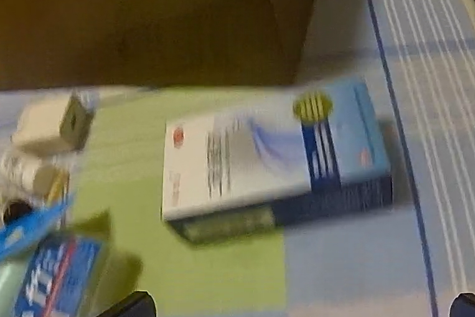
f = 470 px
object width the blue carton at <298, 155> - 72 mm
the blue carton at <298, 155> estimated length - 117 mm
